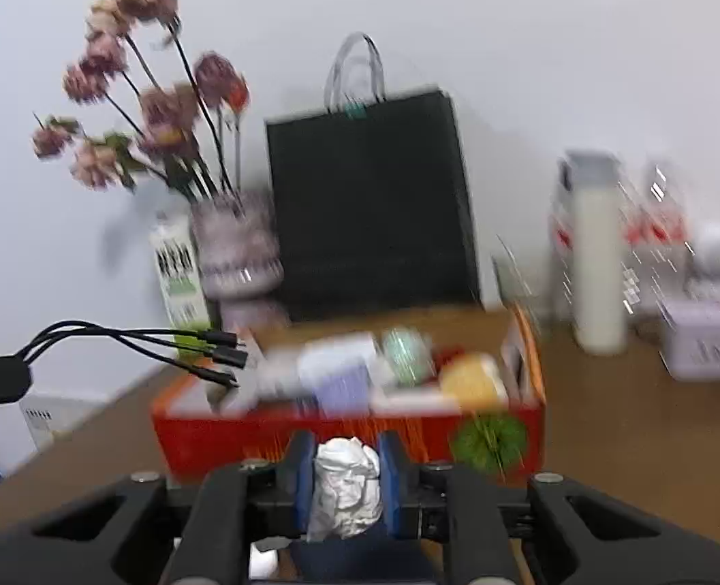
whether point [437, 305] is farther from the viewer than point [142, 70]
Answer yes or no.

No

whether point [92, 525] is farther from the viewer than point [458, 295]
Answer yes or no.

No

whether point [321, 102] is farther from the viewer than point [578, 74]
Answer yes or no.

Yes

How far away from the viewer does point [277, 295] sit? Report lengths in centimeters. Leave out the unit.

72.9

